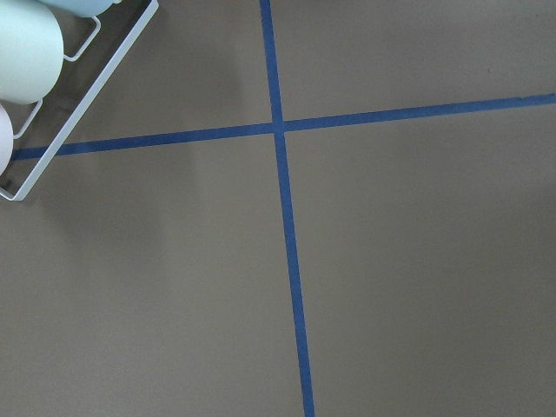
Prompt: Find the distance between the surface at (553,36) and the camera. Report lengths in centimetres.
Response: 39 centimetres

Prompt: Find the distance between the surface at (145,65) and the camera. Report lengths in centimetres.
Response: 38 centimetres

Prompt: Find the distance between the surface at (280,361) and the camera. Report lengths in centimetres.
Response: 38 centimetres

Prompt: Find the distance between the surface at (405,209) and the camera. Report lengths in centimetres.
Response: 38 centimetres

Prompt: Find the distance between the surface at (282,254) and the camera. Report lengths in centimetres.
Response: 38 centimetres

